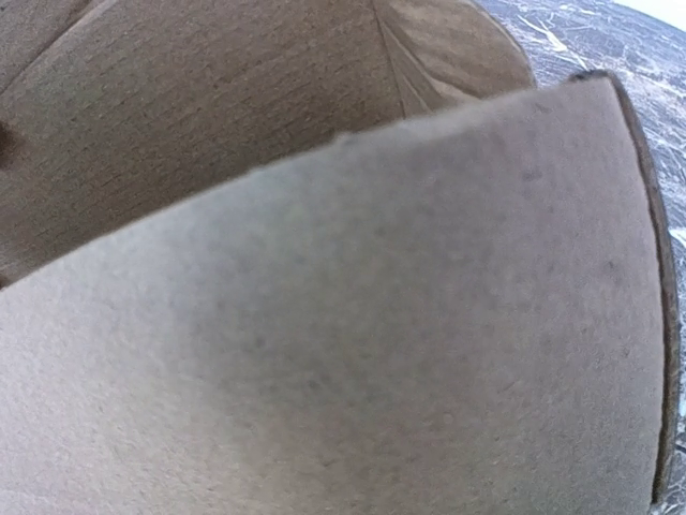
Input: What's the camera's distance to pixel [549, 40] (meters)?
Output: 0.252 m from the camera.
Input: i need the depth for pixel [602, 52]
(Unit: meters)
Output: Depth: 0.232 m.
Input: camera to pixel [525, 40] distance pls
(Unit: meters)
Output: It's 0.256 m away.
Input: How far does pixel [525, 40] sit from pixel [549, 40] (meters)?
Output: The distance is about 0.025 m.
